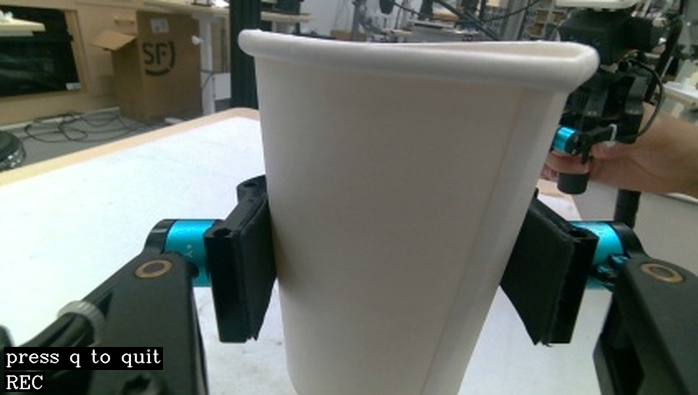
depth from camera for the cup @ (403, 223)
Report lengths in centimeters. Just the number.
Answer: 6.5
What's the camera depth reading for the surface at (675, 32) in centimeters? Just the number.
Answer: 23.2
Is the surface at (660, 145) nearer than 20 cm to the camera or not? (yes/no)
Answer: no
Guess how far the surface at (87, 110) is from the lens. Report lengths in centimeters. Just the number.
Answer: 235.8
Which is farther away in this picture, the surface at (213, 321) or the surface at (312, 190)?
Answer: surface at (213, 321)
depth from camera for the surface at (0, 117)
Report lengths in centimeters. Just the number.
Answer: 199.5
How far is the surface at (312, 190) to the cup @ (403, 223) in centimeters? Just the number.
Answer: 1.8
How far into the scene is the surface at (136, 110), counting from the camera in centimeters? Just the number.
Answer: 228.7
